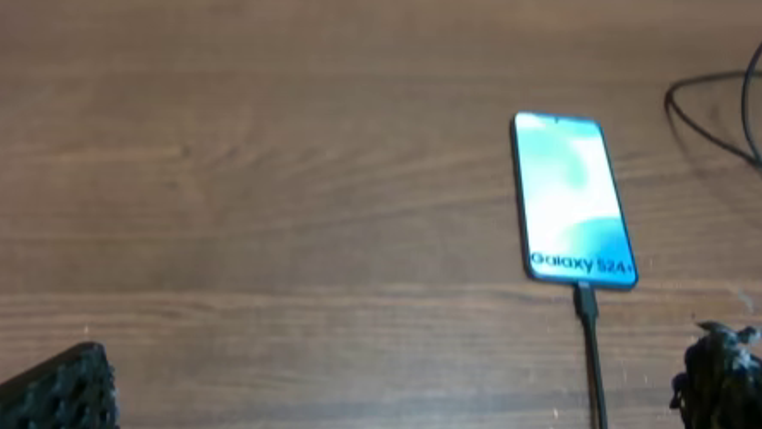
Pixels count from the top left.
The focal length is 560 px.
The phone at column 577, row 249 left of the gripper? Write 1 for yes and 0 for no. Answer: 0
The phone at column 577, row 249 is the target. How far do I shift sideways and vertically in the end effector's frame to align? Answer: right: 13.5 cm, down: 14.3 cm
